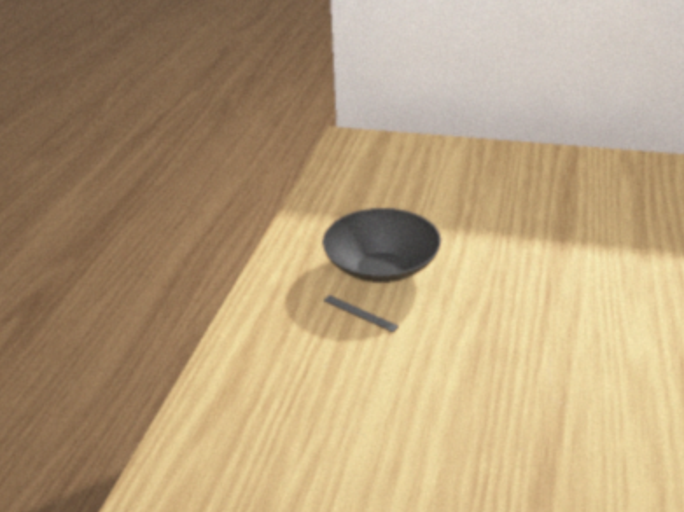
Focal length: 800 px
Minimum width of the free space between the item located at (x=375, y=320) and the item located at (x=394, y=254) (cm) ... 3
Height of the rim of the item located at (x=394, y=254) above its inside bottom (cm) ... 4
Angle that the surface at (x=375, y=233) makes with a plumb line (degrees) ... 49
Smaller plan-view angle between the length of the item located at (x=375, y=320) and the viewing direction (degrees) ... 52
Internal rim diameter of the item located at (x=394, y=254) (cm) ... 13
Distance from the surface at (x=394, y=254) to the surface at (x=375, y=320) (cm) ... 12
